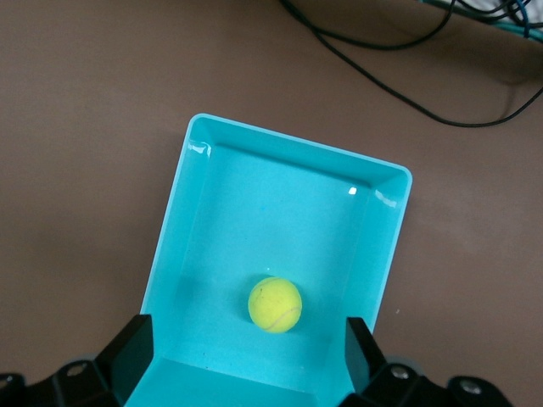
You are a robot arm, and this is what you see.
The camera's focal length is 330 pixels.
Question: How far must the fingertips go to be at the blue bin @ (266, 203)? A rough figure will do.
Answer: 28 centimeters

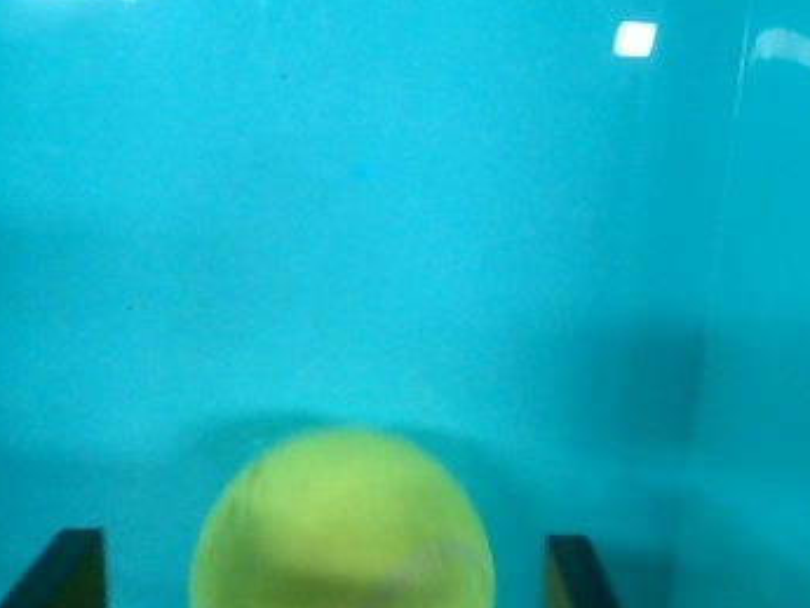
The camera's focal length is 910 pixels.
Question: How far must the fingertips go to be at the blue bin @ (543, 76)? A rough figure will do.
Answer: 12 centimeters

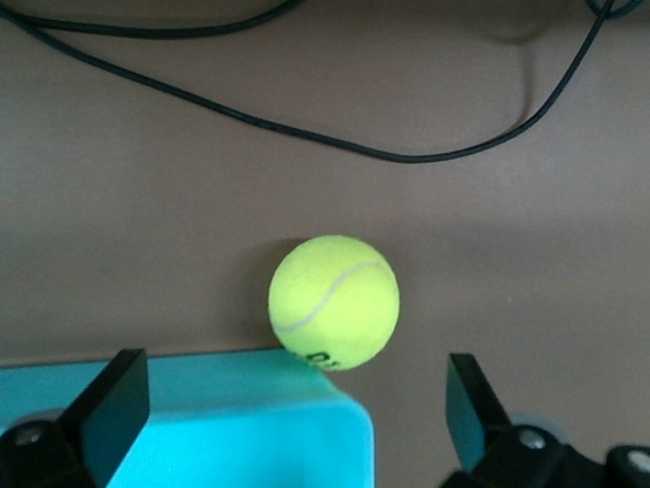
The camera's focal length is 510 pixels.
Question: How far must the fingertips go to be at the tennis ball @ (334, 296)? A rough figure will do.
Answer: 8 centimeters

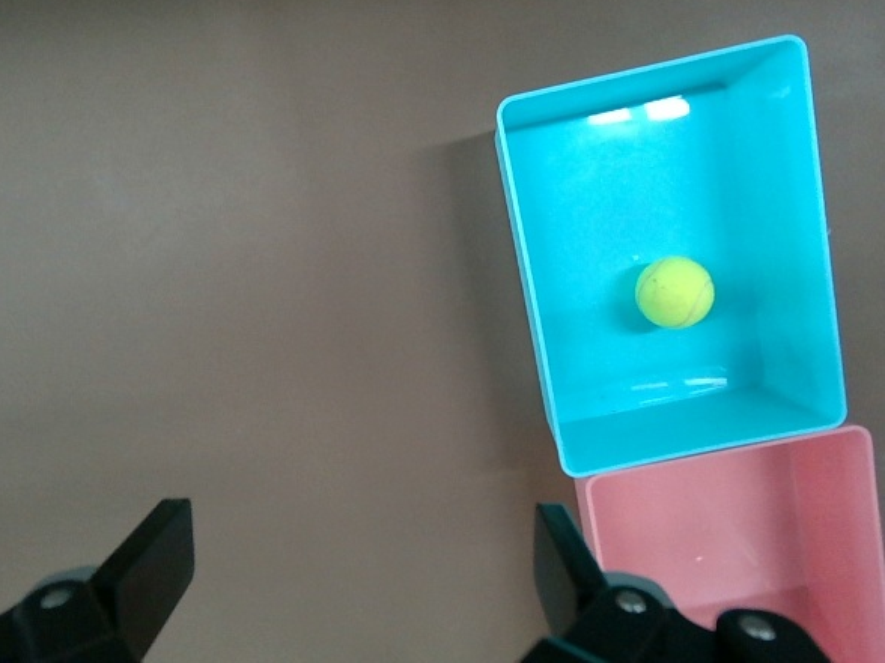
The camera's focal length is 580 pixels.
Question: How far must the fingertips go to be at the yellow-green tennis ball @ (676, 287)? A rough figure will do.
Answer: 43 centimeters

